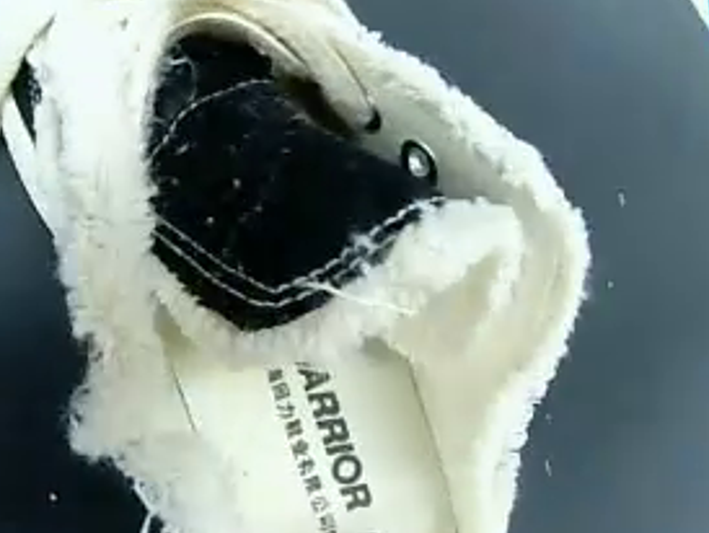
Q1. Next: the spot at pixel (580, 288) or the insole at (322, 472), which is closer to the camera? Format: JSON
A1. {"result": "spot at pixel (580, 288)"}

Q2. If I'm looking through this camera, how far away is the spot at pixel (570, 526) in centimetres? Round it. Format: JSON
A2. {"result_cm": 20}

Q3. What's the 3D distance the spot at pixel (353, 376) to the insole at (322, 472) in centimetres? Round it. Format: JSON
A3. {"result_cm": 3}

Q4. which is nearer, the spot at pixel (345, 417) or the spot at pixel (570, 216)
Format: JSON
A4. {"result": "spot at pixel (570, 216)"}

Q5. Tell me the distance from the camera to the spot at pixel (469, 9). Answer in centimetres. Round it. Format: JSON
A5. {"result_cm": 25}

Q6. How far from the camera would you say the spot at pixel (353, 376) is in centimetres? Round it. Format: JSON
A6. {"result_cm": 15}

